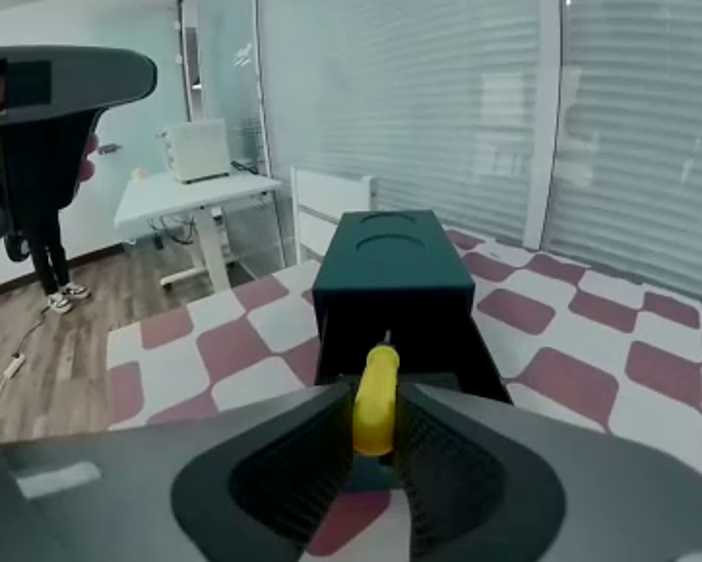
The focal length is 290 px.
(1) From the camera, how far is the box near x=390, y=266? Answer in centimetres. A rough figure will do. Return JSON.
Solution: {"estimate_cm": 29}
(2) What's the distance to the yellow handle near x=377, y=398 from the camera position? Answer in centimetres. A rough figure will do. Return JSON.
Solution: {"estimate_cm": 11}
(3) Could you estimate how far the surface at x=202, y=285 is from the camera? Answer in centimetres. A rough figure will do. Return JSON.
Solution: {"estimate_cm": 188}
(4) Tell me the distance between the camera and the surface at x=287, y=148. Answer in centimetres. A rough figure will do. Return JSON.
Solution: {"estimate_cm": 101}
